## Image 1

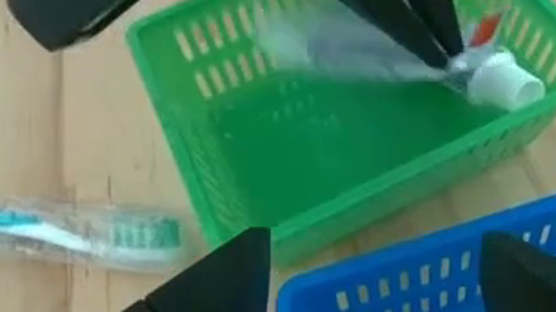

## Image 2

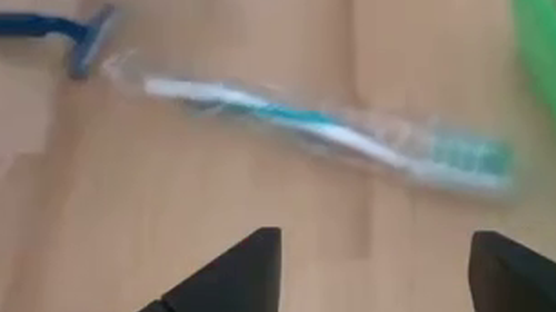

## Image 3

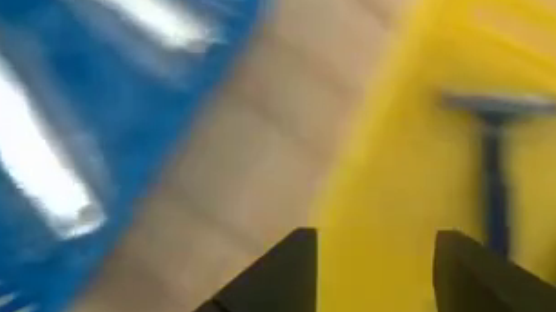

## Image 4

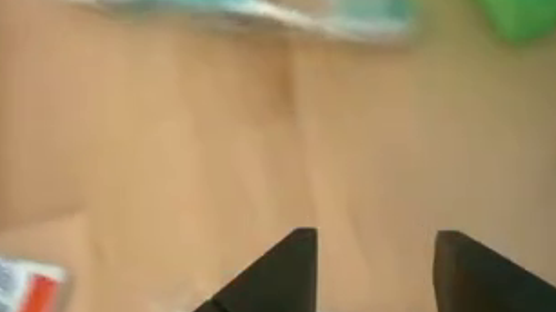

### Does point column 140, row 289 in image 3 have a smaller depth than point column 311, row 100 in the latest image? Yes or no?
yes

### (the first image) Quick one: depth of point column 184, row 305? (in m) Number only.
0.073

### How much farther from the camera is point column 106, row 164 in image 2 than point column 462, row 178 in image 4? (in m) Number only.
0.043

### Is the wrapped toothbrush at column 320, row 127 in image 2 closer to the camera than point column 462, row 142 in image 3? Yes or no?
no

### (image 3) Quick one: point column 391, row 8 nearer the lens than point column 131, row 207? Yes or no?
no

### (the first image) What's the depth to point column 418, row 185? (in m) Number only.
0.209

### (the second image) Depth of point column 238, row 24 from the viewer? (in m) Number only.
0.281

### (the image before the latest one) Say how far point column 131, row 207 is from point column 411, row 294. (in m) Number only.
0.092

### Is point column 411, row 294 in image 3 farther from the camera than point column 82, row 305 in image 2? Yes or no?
no

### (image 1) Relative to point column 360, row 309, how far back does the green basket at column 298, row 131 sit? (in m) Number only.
0.075

